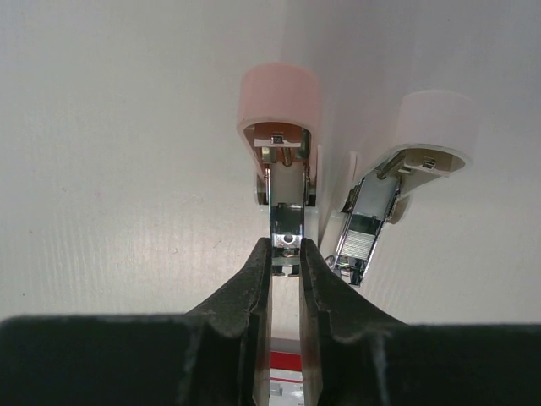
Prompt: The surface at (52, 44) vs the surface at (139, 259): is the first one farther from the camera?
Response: No

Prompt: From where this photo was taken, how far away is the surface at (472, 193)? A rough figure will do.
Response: 0.16 m

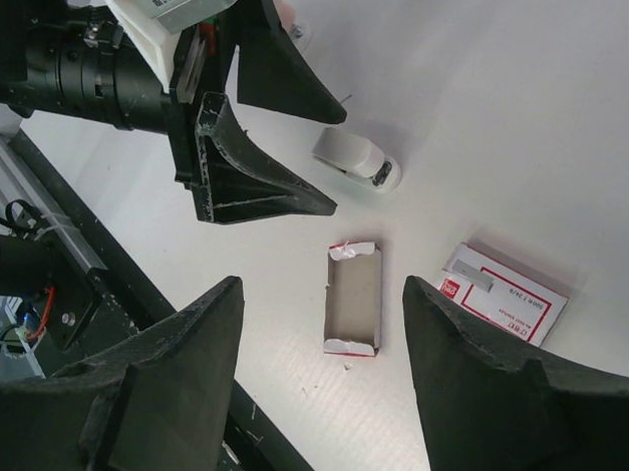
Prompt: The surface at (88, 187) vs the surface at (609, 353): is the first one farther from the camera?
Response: Yes

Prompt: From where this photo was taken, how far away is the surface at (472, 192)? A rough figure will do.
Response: 0.28 m

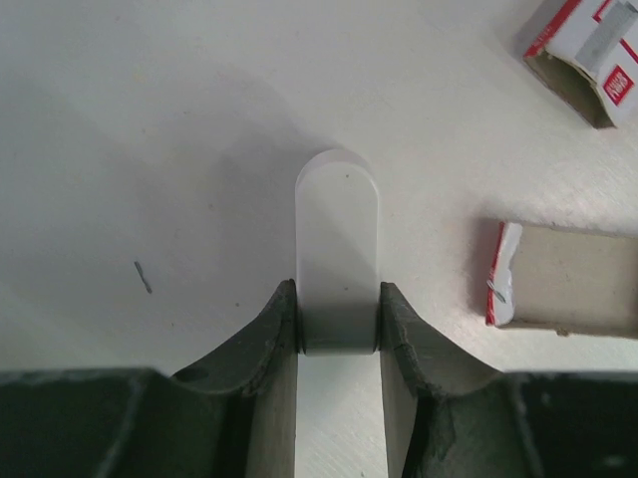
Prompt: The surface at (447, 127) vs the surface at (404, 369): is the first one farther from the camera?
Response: Yes

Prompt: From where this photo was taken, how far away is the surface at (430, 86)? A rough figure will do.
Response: 0.15 m

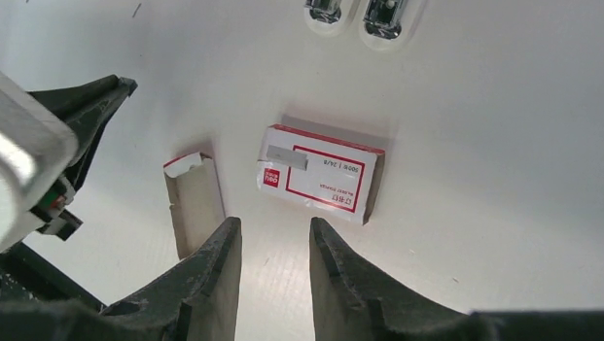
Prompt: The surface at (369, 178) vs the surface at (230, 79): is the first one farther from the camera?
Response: No

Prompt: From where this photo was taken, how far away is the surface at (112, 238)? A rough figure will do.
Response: 0.33 m

